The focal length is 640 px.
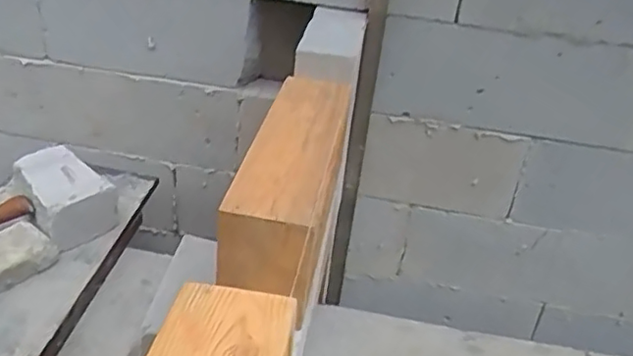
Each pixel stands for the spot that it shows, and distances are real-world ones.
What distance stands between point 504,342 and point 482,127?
0.44 m

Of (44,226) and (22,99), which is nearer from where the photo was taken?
(44,226)

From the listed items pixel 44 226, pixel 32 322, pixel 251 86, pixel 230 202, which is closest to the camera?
pixel 230 202

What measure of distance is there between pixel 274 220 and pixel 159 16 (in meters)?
0.80

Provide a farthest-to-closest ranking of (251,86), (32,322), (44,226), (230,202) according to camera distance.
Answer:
(251,86) > (44,226) > (32,322) > (230,202)

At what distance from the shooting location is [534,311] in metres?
1.53

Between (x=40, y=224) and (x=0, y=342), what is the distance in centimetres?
24.4

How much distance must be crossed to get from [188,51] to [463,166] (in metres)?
0.64

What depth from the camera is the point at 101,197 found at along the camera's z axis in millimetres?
1211

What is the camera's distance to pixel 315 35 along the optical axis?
4.179 feet

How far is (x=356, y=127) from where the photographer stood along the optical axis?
4.384ft

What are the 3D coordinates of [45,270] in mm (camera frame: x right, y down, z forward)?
(-474, 161, 1099)

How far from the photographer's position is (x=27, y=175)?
1.18 meters

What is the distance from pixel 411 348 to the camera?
3.910 ft

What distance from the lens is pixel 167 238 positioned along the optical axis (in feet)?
5.16

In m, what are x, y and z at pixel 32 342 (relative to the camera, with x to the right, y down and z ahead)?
(-0.448, 0.260, 0.986)

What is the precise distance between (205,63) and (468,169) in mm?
613

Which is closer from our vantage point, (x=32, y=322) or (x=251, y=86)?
(x=32, y=322)

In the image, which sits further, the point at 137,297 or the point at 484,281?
the point at 484,281

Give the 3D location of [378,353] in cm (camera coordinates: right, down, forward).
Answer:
(11.3, 32.2, 117.1)

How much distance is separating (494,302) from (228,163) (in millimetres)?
707

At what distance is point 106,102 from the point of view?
1.46 meters

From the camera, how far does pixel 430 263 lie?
60.42 inches
